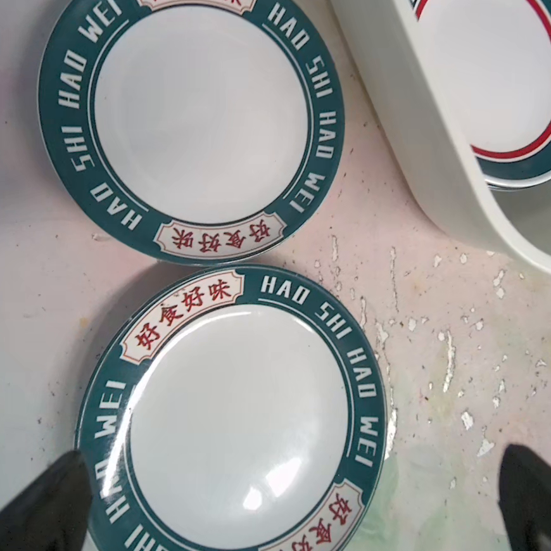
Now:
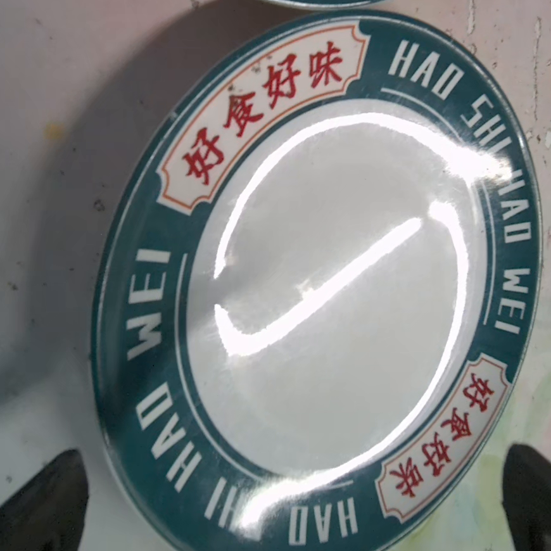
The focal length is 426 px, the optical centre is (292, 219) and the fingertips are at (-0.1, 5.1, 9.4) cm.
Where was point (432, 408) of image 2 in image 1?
[303, 516]
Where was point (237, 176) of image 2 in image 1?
[168, 345]
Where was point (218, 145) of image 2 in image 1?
[156, 330]
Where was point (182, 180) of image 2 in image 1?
[134, 348]
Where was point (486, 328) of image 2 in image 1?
[348, 460]
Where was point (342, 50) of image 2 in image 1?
[228, 282]
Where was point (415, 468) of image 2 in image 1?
out of view
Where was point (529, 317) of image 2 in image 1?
[380, 455]
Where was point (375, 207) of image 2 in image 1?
[258, 365]
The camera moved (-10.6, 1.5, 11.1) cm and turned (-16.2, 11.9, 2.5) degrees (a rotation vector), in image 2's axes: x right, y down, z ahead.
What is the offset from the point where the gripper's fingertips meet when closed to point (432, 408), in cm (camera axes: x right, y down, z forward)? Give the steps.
Same point in image 1: (303, 516)
Lens distortion: small
Corrected for the turn = (303, 516) rotated by (16.2, -11.9, -2.5) degrees = (227, 366)
Disparity in x = 227 - 432 = -205 px
Pixels from centre = 227 - 292 = -65 px
Depth = (focal length × move right - pixels from centre × move ahead) / disparity = (426 × (-10.6) - (-65) × 11.1) / (-205) = (-4515.6 - (-721.5)) / (-205) = -3794.1 / (-205) = 18.5 cm
Right of the camera ≈ 6.1 cm
Down from the camera ≈ 7.6 cm
Offset = (right, down, depth) - fingertips = (6.1, 7.6, 18.5) - (-0.1, 5.1, 9.4) = (6.2, 2.5, 9.1) cm
Between the fingers? no
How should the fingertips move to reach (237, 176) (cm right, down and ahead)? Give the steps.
Same point in image 1: (168, 345)
Lens distortion: small
Corrected for the turn = (168, 345) rotated by (16.2, -11.9, -2.5) degrees = (76, 233)
Disparity in x = 76 - 237 = -161 px
Pixels from centre = 76 - 292 = -216 px
Depth = (focal length × move right - pixels from centre × move ahead) / disparity = (426 × (-10.6) - (-216) × 11.1) / (-161) = (-4515.6 - (-2397.6)) / (-161) = -2118 / (-161) = 13.2 cm
Right of the camera = (x - centre x) × depth / focal length = (237 - 292) × 13.2 / 426 = -1.7 cm
Down from the camera = (y - centre y) × depth / focal length = (176 - 219) × 13.2 / 426 = -1.3 cm
Offset = (right, down, depth) - fingertips = (-1.7, -1.3, 13.2) - (-0.1, 5.1, 9.4) = (-1.6, -6.4, 3.8) cm
Between the fingers? no
